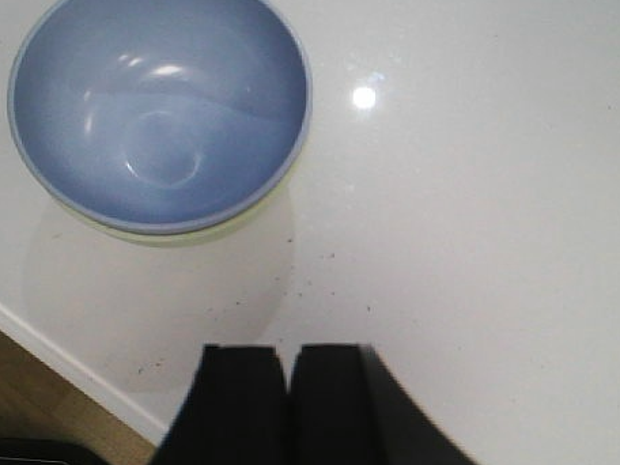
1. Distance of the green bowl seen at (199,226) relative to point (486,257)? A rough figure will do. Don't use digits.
Six inches
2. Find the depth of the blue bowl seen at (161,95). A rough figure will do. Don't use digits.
Fourteen inches
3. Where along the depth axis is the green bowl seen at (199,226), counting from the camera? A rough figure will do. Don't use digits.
Eleven inches
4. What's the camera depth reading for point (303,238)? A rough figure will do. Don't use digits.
Fourteen inches
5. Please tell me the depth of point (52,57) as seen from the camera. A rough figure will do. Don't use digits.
Twelve inches
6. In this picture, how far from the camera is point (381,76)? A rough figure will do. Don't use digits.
Fifteen inches
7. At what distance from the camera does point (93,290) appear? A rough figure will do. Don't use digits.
Thirteen inches
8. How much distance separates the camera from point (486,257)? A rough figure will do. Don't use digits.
Fourteen inches
